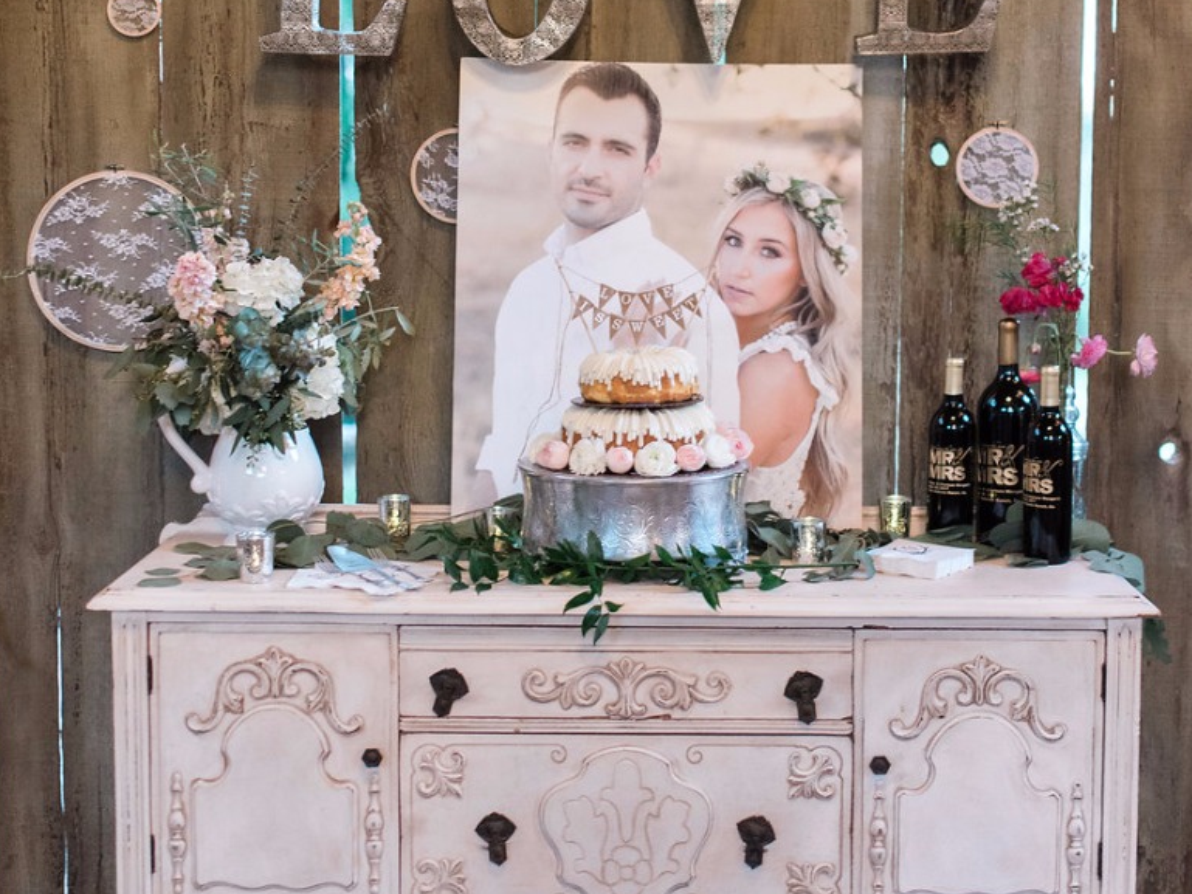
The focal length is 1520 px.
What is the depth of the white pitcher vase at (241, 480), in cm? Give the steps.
Edges: (166, 440), (319, 454)
True span ~ 24.1 cm
Span in the image = sqrt((319 - 166)**2 + (454 - 440)**2) = 154 px
Distance = focal length * true span / span in the image = 1520 * 24.1 / 154 = 237.9 cm
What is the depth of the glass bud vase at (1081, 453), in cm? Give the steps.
Edges: (1074, 370), (1079, 519)
True span ~ 26.1 cm
Span in the image = sqrt((1079 - 1074)**2 + (519 - 370)**2) = 149 px
Distance = focal length * true span / span in the image = 1520 * 26.1 / 149 = 266.3 cm
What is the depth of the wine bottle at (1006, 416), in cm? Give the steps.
Edges: (1015, 320), (983, 542)
True span ~ 36.0 cm
Span in the image = sqrt((1015 - 983)**2 + (542 - 320)**2) = 224 px
Distance = focal length * true span / span in the image = 1520 * 36.0 / 224 = 244.3 cm
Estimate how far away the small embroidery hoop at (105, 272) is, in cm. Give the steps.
Edges: (106, 169), (105, 352)
True span ~ 31.6 cm
Span in the image = sqrt((106 - 105)**2 + (352 - 169)**2) = 183 px
Distance = focal length * true span / span in the image = 1520 * 31.6 / 183 = 262.5 cm
